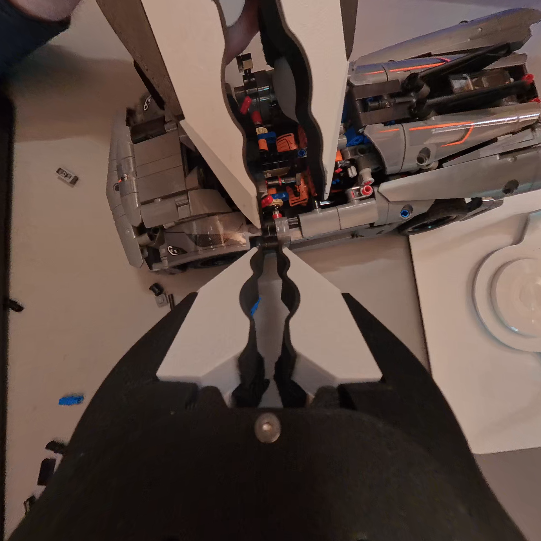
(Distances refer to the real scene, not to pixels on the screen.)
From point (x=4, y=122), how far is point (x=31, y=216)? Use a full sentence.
The Euclidean distance from point (x=4, y=122) to point (x=31, y=216) measures 8.2 centimetres.

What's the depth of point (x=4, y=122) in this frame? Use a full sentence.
The distance between the lens and point (x=4, y=122) is 18.7 centimetres.

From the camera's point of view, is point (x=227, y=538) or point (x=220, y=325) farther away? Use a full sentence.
Looking at point (x=220, y=325) and point (x=227, y=538), the one further back is point (x=220, y=325).

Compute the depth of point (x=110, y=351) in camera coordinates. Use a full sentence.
As far as I can tell, point (x=110, y=351) is 17.6 centimetres from the camera.

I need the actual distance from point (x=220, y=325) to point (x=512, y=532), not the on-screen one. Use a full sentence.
Point (x=220, y=325) and point (x=512, y=532) are 7.7 centimetres apart.

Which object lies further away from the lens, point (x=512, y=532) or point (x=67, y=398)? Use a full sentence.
Of the two, point (x=512, y=532) and point (x=67, y=398), the farther is point (x=67, y=398).

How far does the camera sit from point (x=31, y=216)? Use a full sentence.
In camera coordinates, point (x=31, y=216) has a depth of 18.6 centimetres.

